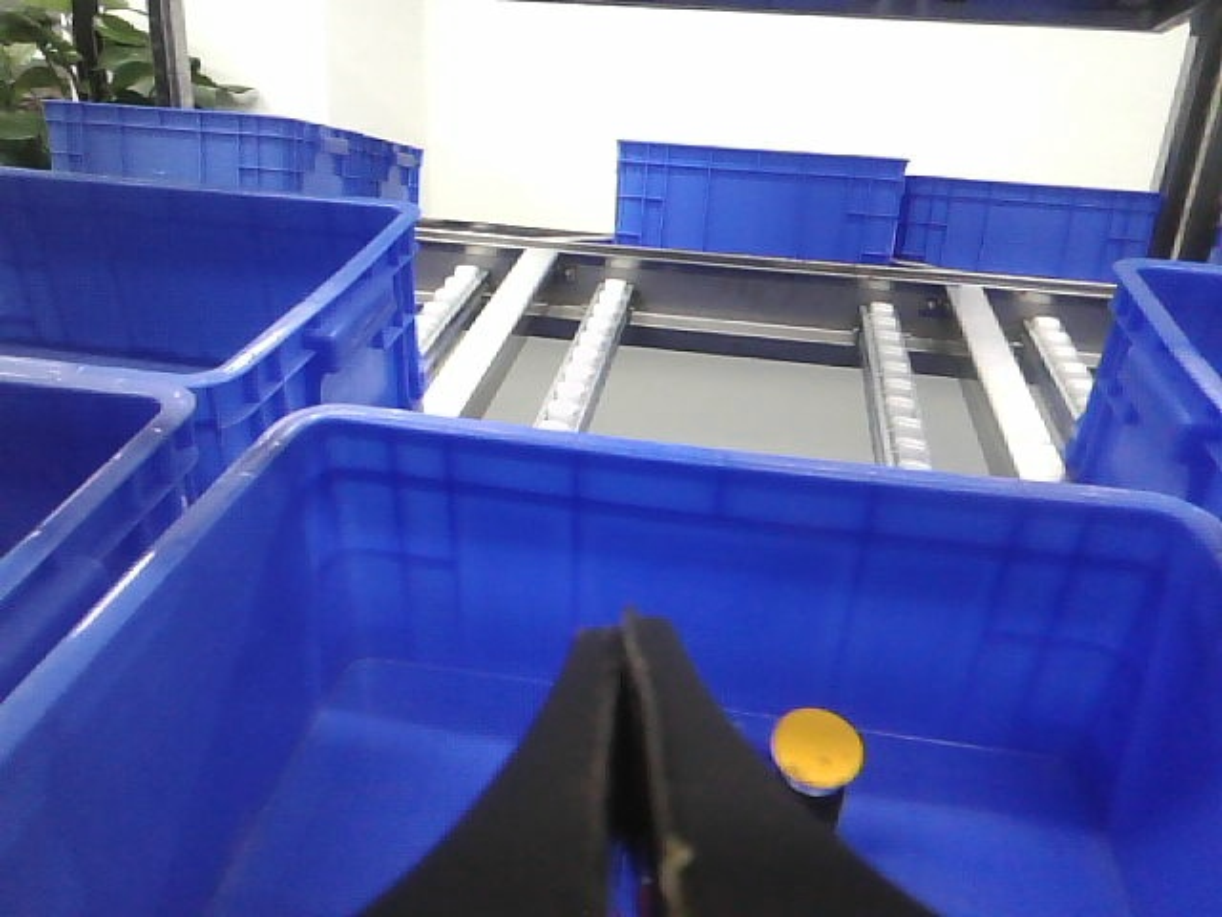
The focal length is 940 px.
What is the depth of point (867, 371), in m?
0.950
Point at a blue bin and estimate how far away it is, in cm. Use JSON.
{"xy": [96, 440], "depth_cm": 49.4}
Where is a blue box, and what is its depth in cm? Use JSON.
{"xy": [121, 287], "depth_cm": 82.7}
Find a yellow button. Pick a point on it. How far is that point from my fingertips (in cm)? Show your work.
Where the fingertips would meet: pixel (629, 694), depth ≈ 11.7 cm
Yellow button: pixel (816, 744), depth ≈ 40.2 cm
Ahead = object depth - fingertip depth = 40.2 - 11.7 = 28.5 cm
Right of the fingertips ≈ 8.7 cm
Down from the fingertips ≈ 9.9 cm
Distance = √(ahead² + right² + down²) = √(28.5² + 8.7² + 9.9²) = 31.4 cm
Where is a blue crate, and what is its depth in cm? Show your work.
Position in the image: (701, 199)
Edges: (618, 193), (898, 212)
Size in the image = √((898 - 618)² + (212 - 193)²) = 281 px
True size ≈ 42.5 cm
Depth = focal length · true size / size in the image = 940 · 42.5 / 281 = 142.2 cm
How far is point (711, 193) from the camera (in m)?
1.451
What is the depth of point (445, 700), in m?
0.518
